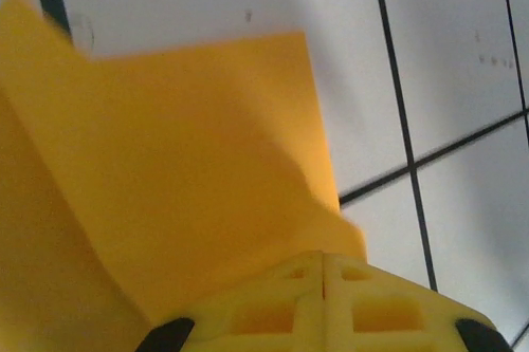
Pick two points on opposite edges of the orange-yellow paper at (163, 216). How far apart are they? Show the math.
Real size: about 6.0 cm
Edge pixels: (149, 321), (187, 49)
Size in the image = sqrt((187 - 149)^2 + (321 - 49)^2) = 275 px
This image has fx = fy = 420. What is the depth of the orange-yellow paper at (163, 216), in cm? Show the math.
Depth = focal length * real size / size in the image = 420 * 6.0 / 275 = 9.2 cm
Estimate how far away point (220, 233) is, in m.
0.10
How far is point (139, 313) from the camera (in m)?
0.09
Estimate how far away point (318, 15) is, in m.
0.12
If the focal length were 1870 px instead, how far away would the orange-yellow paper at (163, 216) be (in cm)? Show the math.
Depth = focal length * real size / size in the image = 1870 * 6.0 / 275 = 40.8 cm
